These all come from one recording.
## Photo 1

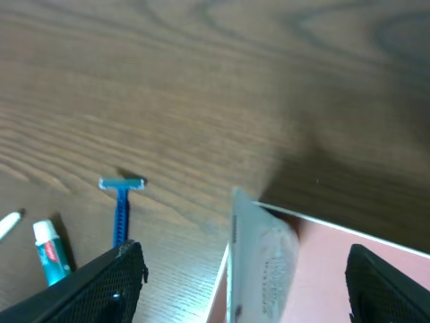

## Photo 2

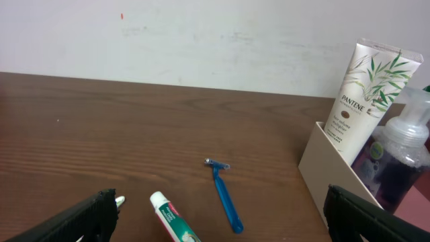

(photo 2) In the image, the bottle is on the right.
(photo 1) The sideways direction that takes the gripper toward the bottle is left.
